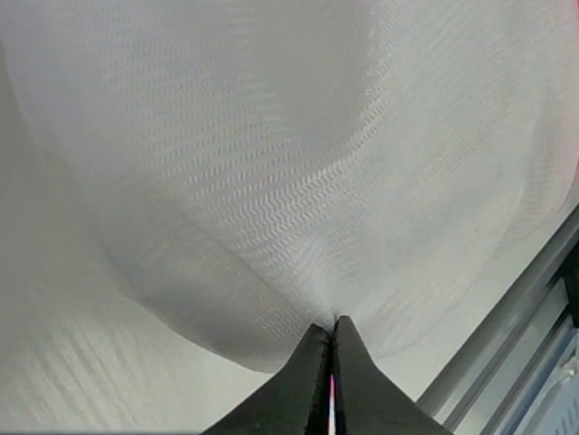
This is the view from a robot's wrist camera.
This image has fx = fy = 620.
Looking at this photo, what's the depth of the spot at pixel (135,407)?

18.8cm

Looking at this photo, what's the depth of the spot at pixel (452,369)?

31.1cm

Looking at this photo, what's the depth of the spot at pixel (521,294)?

36.3cm

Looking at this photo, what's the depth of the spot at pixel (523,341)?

36.3cm

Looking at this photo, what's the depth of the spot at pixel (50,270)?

17.2cm

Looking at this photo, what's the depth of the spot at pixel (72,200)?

17.1cm

